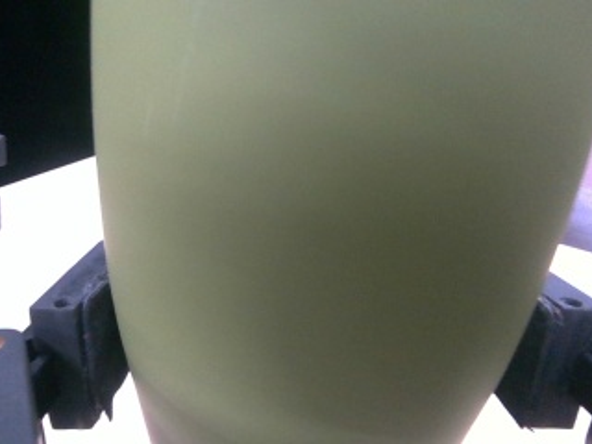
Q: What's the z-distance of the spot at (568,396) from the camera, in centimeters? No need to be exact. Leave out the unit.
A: 8
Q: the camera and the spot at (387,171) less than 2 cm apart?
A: No.
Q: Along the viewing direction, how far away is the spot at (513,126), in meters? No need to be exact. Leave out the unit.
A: 0.05
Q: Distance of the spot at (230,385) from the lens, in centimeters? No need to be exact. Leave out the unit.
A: 6
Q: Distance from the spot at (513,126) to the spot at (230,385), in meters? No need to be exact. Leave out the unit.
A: 0.05
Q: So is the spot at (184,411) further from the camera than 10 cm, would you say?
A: No.
